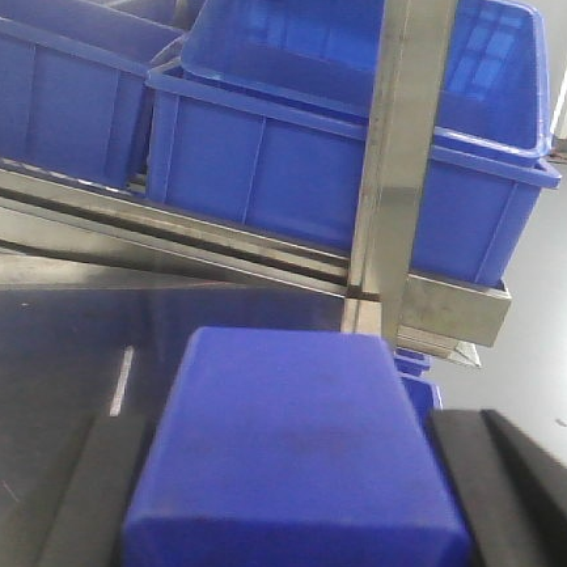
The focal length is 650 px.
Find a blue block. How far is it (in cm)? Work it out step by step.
Position in the image: (292, 496)
Opposite edges: (143, 472), (440, 472)
Size in the image = 440 - 143 = 297 px
Actual size ≈ 3.9 cm
Distance = focal length · actual size / size in the image = 650 · 3.9 / 297 = 8.5 cm
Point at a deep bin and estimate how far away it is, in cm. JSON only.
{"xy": [292, 45], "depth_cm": 100.5}
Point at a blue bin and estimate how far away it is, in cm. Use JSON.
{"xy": [28, 75], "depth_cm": 77.0}
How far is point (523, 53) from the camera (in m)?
0.92
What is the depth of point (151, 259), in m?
0.75
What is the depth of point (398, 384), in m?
0.10
